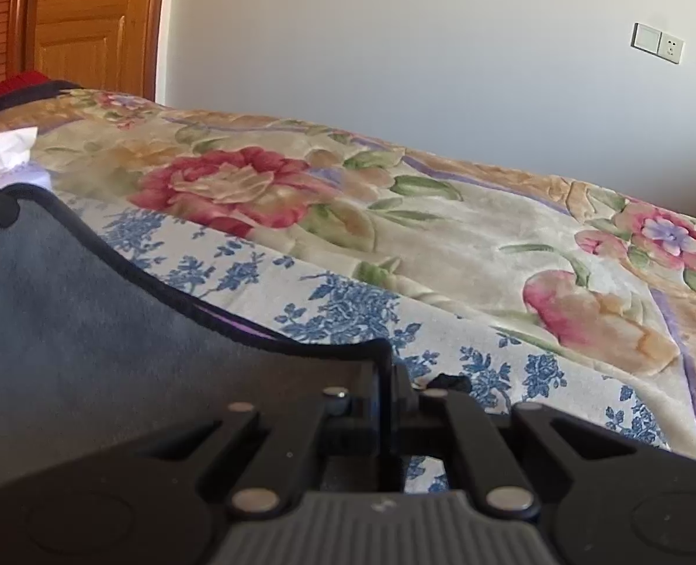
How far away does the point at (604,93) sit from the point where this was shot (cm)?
97.1 centimeters
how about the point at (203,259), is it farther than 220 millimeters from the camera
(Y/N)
Y
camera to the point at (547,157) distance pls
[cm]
112.8 centimeters
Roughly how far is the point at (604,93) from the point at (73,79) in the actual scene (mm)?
1692 millimeters
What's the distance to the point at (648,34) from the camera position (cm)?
83.2 centimeters
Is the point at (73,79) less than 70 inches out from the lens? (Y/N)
Y
